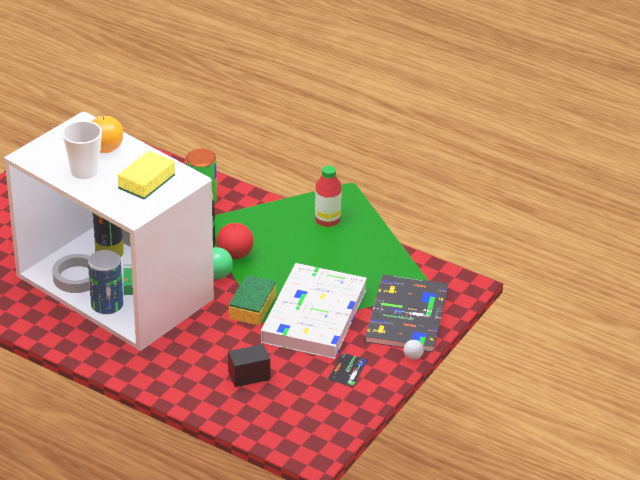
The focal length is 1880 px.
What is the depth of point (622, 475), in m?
4.493
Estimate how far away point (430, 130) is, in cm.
562.0
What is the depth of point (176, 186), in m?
3.691
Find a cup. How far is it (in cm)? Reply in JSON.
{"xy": [83, 148], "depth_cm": 364.6}
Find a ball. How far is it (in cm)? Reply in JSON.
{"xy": [413, 349], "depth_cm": 373.3}
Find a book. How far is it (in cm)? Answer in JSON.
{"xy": [314, 311], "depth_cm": 381.8}
